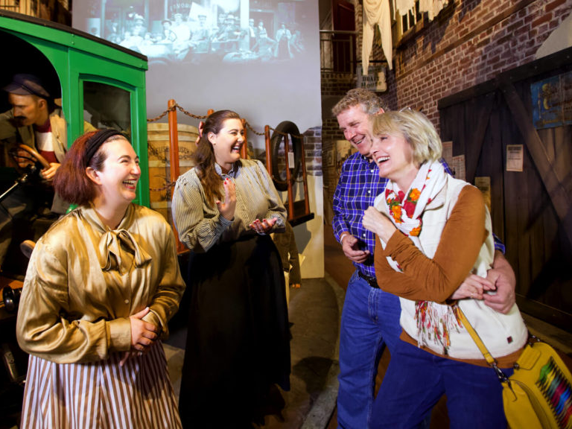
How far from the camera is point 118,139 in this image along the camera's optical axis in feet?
4.26

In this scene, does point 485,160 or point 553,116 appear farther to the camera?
point 485,160

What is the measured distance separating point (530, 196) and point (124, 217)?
4730mm

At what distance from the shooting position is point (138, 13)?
217 inches

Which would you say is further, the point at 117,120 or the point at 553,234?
the point at 553,234

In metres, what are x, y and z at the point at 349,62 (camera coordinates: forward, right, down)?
(11.60, 1.97, -4.82)

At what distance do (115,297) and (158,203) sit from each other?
2871 millimetres

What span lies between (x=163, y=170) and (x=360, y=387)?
3096 millimetres

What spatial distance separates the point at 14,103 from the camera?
2.49 meters

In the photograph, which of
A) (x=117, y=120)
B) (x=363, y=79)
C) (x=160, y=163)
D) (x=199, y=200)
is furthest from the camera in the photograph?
(x=363, y=79)

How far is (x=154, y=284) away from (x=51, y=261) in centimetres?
38

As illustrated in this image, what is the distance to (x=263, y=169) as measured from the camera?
7.96 feet

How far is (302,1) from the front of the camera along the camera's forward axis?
19.3ft

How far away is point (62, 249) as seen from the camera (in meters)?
1.15

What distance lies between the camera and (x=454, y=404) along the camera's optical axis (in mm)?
1335

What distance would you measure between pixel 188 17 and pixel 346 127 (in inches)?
194

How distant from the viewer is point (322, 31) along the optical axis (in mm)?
9792

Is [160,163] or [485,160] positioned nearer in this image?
[160,163]

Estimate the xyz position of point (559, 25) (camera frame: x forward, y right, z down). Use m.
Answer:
(4.10, 2.88, -2.00)

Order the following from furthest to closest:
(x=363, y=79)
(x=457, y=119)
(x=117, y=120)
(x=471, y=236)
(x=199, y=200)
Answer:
(x=363, y=79) → (x=457, y=119) → (x=117, y=120) → (x=199, y=200) → (x=471, y=236)

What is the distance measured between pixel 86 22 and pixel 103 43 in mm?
4013

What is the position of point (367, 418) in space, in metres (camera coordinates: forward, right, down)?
(1.94, 0.42, 1.07)

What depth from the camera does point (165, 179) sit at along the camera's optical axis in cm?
404
